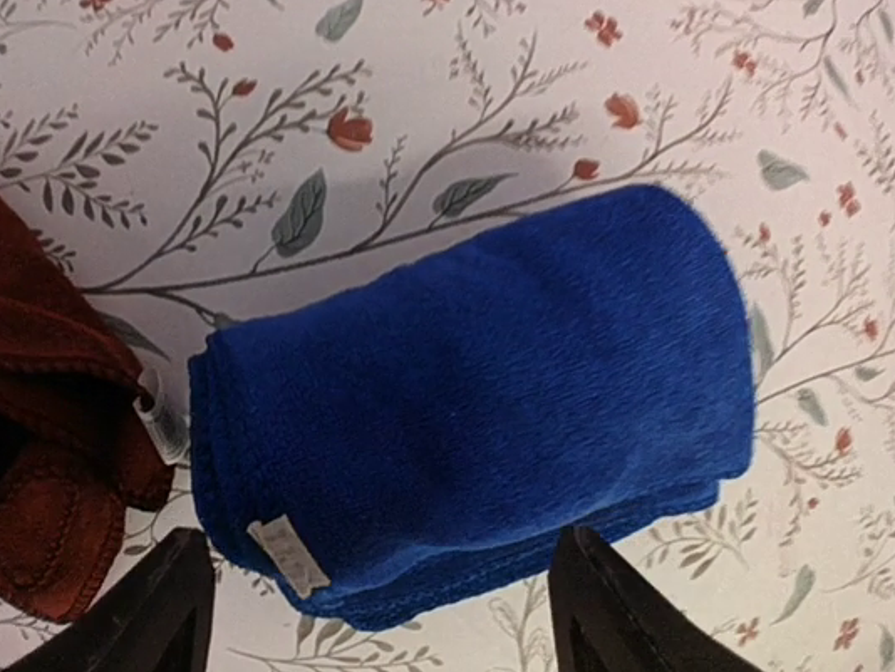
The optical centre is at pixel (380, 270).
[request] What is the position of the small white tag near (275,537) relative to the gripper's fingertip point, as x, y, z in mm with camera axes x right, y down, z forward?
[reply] (-22, 4, 15)
